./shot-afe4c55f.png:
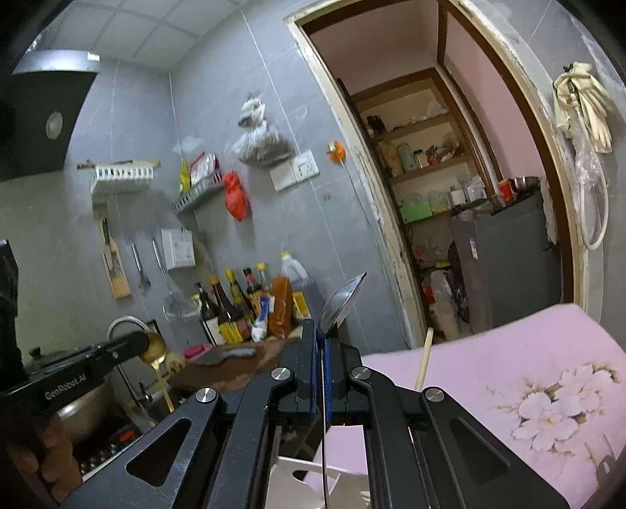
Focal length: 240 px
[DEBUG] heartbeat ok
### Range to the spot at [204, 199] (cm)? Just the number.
91

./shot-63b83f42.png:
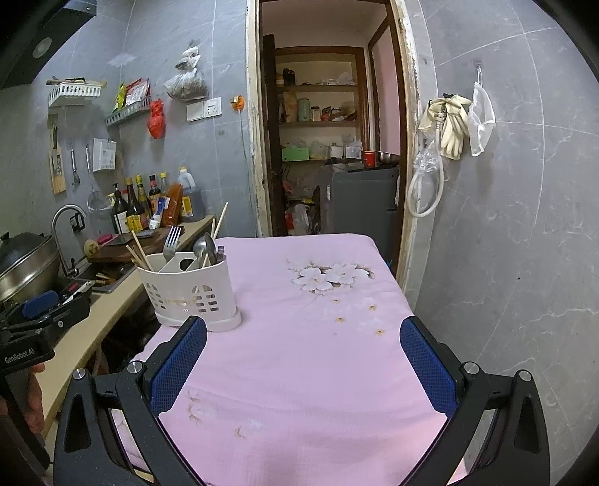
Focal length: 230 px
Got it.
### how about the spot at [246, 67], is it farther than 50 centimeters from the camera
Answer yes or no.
yes

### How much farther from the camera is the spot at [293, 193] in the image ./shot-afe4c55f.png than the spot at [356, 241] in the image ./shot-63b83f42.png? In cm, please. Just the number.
13

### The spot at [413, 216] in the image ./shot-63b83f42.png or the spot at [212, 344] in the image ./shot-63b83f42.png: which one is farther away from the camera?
spot at [413, 216] in the image ./shot-63b83f42.png

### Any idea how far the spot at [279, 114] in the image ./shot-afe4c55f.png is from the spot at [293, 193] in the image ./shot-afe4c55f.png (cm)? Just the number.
31

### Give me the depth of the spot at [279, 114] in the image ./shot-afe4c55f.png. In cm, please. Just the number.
74

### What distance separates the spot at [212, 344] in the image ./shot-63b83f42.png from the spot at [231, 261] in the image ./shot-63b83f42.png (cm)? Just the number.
29

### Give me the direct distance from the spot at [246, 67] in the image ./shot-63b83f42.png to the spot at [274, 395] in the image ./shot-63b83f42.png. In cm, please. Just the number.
111

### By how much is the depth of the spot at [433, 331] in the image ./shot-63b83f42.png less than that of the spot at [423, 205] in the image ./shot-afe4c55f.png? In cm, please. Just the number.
68

